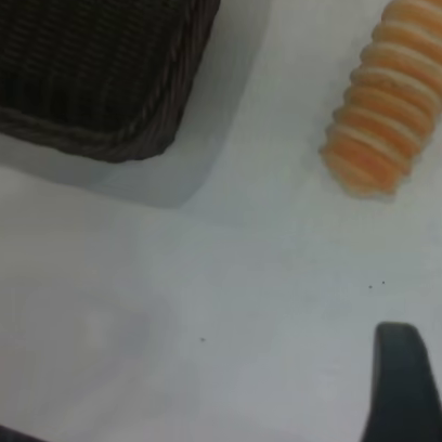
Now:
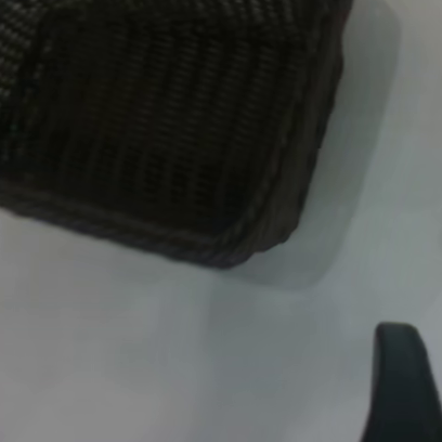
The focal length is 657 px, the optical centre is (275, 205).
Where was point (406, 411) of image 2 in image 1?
on the gripper
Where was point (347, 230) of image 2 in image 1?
[220, 149]
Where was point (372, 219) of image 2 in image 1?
[243, 141]
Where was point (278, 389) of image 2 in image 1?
[152, 283]
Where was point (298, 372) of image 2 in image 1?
[171, 268]
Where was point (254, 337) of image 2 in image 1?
[130, 239]
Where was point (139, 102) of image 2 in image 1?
[25, 23]
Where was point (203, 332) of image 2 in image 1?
[81, 235]
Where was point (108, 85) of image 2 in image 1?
out of view
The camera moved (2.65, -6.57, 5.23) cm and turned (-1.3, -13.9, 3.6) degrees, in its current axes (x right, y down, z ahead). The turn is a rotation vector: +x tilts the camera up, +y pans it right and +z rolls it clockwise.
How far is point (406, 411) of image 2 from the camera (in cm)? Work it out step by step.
Same point in image 1: it moves with the camera, so can't triangulate
Depth by eye ≈ 9.3 cm
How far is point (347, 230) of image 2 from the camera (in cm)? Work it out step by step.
Same point in image 1: (220, 149)
Lens distortion: small
Without the rotation = (220, 149) rotated by (1.3, 13.9, -3.6) degrees = (376, 132)
Parallax in y = 132 - 230 = -98 px
Pixels from centre = 132 - 205 = -73 px
Depth = (focal length * move down - pixels from centre * move ahead) / parallax = (657 * (-6.57) - (-73) * 5.23) / (-98) = (-4316.49 - (-381.79)) / (-98) = -3934.7 / (-98) = 40.1 cm
